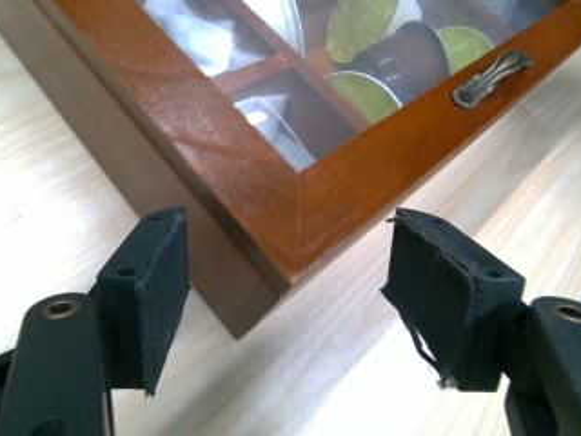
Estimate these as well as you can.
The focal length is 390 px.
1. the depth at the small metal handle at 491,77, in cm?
about 15.4 cm
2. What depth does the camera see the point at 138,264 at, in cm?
about 6.9 cm
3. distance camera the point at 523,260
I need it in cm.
about 20.7 cm
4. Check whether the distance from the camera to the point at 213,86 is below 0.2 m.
yes
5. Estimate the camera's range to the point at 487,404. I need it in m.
about 0.159 m
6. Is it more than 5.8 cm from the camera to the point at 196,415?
yes
